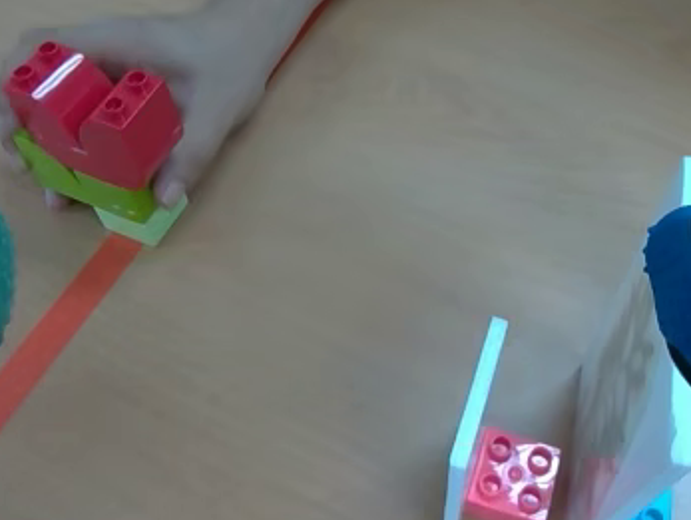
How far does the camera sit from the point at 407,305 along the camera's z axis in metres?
0.375

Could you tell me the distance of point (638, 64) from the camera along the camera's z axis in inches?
17.69

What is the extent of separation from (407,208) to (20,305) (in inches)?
7.72

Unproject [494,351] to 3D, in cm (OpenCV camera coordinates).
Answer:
(5.0, 3.0, 26.0)

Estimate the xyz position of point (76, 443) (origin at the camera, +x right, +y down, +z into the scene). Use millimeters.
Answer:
(-116, 79, 352)

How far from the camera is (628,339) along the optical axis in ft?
0.827

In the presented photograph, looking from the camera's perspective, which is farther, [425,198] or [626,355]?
[425,198]

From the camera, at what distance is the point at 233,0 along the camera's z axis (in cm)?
41.7

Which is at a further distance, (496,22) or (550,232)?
(496,22)

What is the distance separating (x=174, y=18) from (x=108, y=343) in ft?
0.541

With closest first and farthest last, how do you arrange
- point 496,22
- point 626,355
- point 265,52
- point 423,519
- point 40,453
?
point 626,355 < point 423,519 < point 40,453 < point 265,52 < point 496,22

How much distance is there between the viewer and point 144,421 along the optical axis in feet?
1.166

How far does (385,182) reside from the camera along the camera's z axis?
1.362 feet

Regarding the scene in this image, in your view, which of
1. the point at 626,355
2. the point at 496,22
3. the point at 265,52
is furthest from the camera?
the point at 496,22

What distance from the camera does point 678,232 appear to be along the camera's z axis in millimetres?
105

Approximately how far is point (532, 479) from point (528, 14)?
0.978 ft

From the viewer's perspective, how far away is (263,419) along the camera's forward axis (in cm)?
35.1

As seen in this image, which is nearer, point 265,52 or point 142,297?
point 142,297

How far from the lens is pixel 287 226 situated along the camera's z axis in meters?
0.405

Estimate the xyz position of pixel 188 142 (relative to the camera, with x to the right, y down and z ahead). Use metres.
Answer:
(-0.076, -0.058, 0.384)

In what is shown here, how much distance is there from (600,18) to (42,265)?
355 mm

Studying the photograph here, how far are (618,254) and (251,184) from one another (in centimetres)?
19.4
